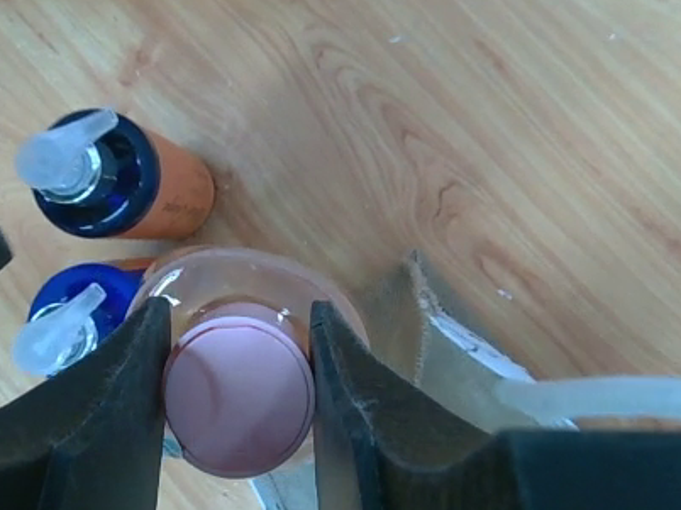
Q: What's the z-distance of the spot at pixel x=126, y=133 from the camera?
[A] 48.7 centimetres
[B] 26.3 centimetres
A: [B]
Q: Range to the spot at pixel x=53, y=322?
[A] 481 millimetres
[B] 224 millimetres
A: [B]
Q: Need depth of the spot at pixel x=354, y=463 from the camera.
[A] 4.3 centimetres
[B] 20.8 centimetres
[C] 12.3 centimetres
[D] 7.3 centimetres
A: [D]
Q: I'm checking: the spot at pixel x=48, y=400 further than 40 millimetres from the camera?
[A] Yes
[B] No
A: [A]
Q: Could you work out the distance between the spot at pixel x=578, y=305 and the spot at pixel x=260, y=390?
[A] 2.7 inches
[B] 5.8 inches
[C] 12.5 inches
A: [C]
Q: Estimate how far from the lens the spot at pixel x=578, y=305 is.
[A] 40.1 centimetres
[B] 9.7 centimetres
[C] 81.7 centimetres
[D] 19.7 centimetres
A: [A]
